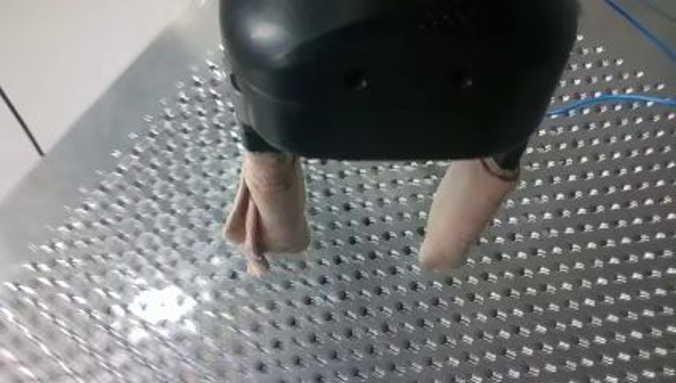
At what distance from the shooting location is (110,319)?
37.7cm

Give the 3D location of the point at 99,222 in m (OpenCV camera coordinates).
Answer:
(-0.199, 0.013, 0.397)

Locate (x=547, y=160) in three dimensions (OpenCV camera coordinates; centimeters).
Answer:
(17.0, -3.8, 40.4)

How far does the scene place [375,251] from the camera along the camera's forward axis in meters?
0.39

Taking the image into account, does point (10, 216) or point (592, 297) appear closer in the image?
point (592, 297)

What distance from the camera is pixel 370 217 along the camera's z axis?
395 millimetres

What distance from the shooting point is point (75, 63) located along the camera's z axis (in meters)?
0.44

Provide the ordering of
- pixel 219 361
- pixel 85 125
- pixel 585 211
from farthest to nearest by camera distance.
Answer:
pixel 85 125 → pixel 585 211 → pixel 219 361

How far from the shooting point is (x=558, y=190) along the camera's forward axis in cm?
39.7

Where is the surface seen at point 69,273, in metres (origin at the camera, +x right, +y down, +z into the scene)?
(-0.218, 0.053, 0.387)

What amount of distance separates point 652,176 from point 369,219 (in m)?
0.24

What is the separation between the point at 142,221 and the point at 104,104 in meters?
0.11

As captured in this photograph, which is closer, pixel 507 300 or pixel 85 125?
pixel 507 300

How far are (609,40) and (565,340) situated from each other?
0.27 meters

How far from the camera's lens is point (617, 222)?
1.277ft

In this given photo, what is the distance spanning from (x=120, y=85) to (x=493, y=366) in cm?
38.8

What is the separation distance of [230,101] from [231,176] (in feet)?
0.23

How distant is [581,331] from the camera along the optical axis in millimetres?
369

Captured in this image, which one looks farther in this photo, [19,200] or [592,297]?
[19,200]

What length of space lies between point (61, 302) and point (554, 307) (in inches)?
15.06

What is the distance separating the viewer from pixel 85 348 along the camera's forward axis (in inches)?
14.64

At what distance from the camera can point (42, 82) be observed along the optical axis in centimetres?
43.2

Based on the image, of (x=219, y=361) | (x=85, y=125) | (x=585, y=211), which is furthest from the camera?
(x=85, y=125)
